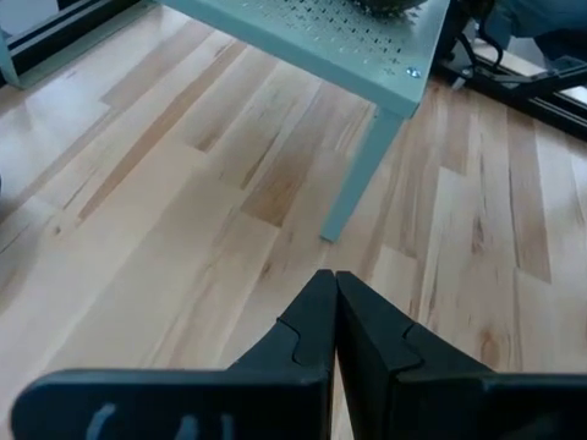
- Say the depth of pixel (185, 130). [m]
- Approx. 0.381 meters.
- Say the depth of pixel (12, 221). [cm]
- Approx. 28.5 centimeters.
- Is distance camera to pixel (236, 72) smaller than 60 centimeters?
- Yes.
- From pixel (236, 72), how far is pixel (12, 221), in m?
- Approx. 0.277 meters.
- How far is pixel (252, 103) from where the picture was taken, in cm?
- Approx. 43.2 centimeters.
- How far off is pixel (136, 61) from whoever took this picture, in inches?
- Approx. 16.6 inches.
